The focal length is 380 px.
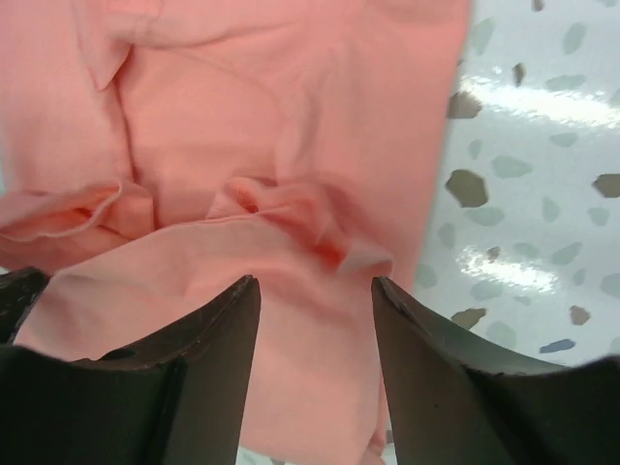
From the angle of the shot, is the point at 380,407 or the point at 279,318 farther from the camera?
the point at 380,407

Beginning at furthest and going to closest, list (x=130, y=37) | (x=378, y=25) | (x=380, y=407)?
(x=380, y=407) > (x=130, y=37) > (x=378, y=25)

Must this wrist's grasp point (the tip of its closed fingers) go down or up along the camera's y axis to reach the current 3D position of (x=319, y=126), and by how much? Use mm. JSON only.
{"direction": "up", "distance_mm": 74}

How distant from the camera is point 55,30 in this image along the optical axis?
21.1cm

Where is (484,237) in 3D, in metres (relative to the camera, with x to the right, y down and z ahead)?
(0.082, 0.000, 0.186)

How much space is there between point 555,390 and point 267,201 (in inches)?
6.34

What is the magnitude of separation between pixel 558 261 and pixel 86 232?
0.841ft

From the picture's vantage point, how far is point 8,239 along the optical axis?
8.40 inches

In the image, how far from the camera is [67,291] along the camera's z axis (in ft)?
0.78

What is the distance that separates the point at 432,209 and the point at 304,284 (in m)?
0.07

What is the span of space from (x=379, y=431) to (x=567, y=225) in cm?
15.9

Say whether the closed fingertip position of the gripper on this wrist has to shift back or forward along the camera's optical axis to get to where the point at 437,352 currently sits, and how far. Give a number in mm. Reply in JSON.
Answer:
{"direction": "back", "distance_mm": 74}

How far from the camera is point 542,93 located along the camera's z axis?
16.1 cm

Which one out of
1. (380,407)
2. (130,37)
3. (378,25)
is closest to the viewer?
(378,25)

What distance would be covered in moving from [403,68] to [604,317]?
6.03 inches

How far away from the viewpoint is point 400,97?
0.18 metres

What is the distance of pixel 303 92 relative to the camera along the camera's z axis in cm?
18.7

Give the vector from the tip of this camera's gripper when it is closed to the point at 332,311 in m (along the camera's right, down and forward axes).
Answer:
(0.009, 0.020, 0.051)

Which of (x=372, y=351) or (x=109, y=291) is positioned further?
(x=109, y=291)

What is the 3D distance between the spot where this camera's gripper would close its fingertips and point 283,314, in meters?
0.06

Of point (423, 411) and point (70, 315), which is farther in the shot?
point (70, 315)

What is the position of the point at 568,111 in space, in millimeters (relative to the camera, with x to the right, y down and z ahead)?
(107, -54, 161)

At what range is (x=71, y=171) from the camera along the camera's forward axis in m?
0.24

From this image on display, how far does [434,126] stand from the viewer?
176 millimetres

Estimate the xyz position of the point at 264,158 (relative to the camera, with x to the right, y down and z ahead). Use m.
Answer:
(-0.028, -0.042, 0.202)

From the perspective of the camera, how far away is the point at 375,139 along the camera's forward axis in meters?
0.18

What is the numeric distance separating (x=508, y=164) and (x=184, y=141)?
167 mm
